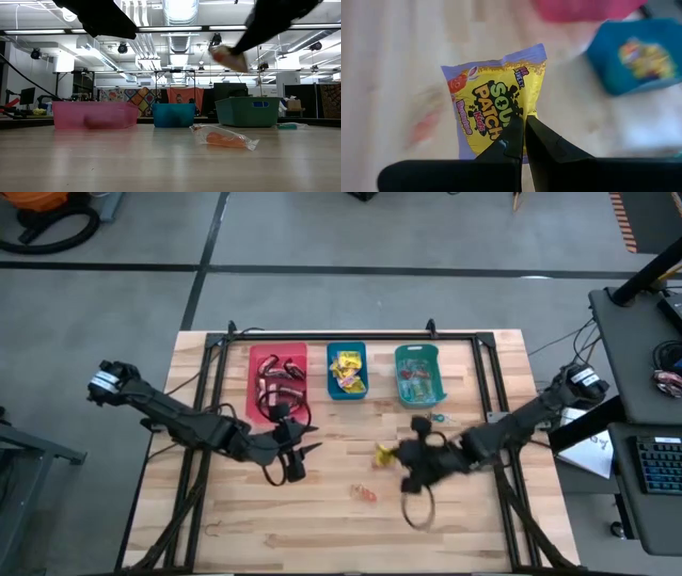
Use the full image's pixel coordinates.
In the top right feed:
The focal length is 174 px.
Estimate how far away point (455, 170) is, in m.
0.034
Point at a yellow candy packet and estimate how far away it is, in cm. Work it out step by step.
Position in the image: (493, 101)
Endpoints: (455, 112), (539, 93)
Span in the image = √((539 - 455)² + (112 - 93)²) = 86 px
Actual span ≈ 6.1 cm
Distance = focal length × actual span / span in the image = 174 × 6.1 / 86 = 12.3 cm
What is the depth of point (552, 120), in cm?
26.6
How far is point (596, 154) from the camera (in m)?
0.254
